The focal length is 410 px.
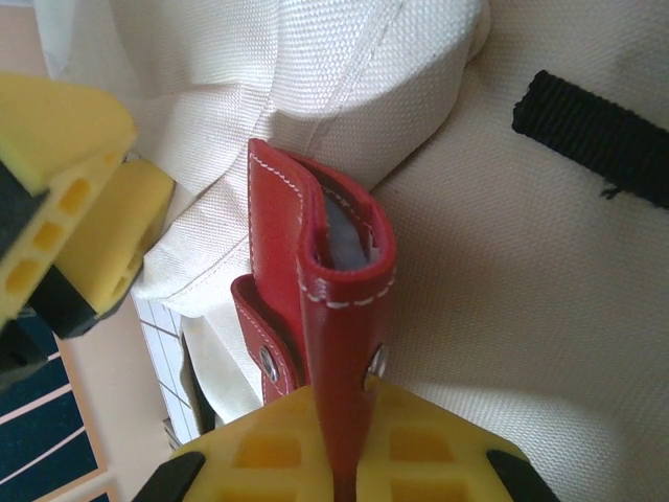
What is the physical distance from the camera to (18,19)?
0.61 m

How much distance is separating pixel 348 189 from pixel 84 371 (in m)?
0.72

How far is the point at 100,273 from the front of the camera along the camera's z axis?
160 mm

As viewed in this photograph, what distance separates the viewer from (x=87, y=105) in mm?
107

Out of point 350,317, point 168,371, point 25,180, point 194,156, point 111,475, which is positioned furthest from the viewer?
point 111,475

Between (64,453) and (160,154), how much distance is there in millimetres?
685

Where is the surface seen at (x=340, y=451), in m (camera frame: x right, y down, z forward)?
(0.001, 0.031, 0.066)

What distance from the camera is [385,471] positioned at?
58 millimetres

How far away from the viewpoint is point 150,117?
6.04 inches

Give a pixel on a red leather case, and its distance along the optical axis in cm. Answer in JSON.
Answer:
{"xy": [329, 294], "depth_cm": 5.3}

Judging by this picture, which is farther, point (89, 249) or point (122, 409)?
point (122, 409)

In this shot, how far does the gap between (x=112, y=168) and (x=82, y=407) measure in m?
0.68

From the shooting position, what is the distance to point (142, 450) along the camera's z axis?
693 millimetres

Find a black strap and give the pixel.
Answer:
(596, 137)

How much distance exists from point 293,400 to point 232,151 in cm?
7.7

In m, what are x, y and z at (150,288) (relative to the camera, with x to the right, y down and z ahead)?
(-0.081, 0.014, 0.180)

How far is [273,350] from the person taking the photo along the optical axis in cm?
11.2

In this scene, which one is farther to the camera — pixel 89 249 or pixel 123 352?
pixel 123 352

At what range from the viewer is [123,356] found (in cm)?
67.2
